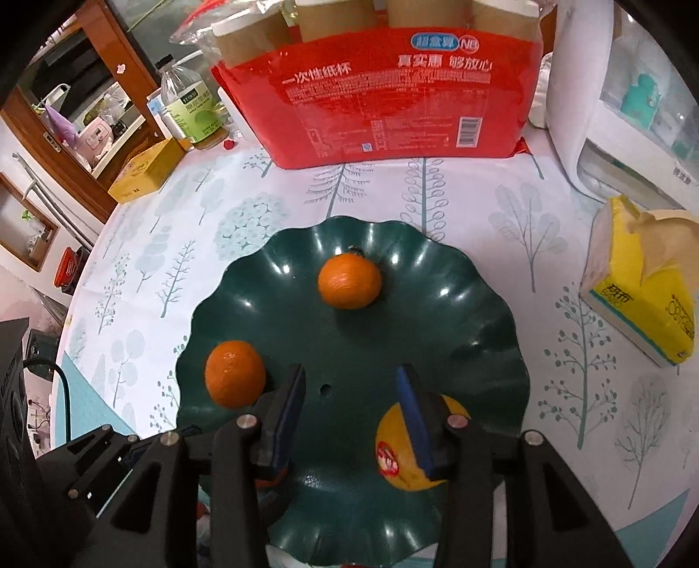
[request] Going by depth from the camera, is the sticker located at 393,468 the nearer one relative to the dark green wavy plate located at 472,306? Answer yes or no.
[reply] Yes
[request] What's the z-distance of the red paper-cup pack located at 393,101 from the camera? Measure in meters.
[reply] ~0.172m
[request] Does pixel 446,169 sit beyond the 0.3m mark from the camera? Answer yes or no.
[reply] No
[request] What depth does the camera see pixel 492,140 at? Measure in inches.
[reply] ~7.9in
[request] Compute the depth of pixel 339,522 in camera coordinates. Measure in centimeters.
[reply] ~12.6cm
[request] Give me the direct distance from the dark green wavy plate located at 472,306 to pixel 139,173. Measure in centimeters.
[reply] ~52.1cm
